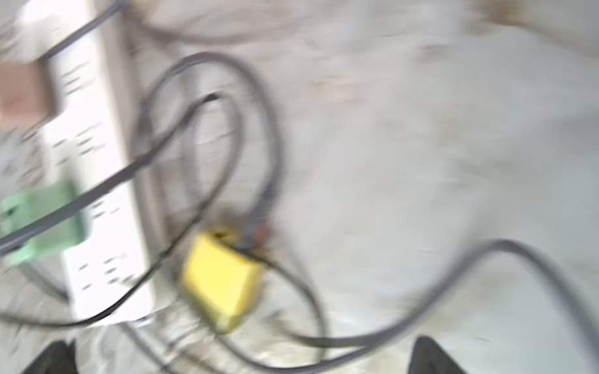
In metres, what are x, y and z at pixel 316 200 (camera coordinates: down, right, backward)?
(0.005, 0.008, -0.263)

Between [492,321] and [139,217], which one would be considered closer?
[492,321]

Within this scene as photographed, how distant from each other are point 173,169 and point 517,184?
20.3 centimetres

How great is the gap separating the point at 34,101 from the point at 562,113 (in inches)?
12.00

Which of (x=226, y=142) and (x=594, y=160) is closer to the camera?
(x=594, y=160)

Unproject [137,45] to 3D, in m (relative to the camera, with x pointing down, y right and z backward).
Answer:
(-0.096, -0.119, -0.296)

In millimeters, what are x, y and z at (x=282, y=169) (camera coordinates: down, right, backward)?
(-12, -12, -268)

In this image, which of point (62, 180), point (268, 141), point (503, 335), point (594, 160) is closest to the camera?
point (594, 160)

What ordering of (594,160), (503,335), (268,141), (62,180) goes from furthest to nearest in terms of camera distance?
(62,180) > (268,141) > (503,335) > (594,160)

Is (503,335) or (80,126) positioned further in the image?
(80,126)

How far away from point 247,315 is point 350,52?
0.16 metres

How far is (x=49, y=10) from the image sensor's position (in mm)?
286

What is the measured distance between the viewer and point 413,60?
234mm

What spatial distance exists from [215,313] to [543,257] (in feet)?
0.56

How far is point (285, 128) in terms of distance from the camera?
264 mm

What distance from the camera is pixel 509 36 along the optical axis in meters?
0.22

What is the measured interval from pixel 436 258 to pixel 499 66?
95 millimetres

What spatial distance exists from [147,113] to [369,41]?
161 millimetres

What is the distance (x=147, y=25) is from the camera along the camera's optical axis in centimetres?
29.1

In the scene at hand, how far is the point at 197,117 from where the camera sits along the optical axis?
285 millimetres

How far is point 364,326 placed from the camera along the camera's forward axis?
0.26 meters

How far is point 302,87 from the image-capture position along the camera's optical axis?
0.26m

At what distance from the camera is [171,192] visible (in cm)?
30.0
